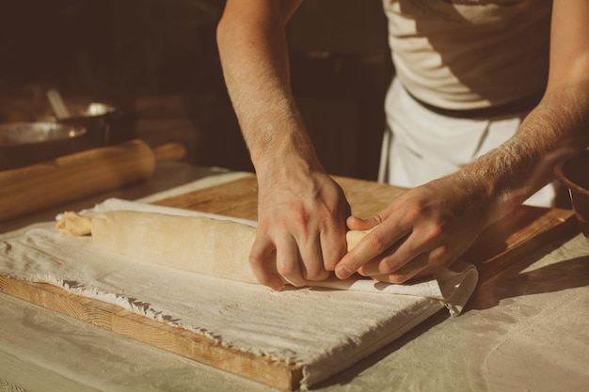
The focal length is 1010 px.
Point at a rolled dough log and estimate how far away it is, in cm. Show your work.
Location: (175, 242)
Edges: (56, 225), (350, 247)
Size in the image = sqrt((350 - 56)^2 + (247 - 225)^2) = 295 px
Actual size ≈ 33.0 cm
Distance = focal length * actual size / size in the image = 1010 * 33.0 / 295 = 113.0 cm
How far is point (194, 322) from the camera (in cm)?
97.1
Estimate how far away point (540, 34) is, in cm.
139.3
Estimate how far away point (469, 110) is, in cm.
148.5
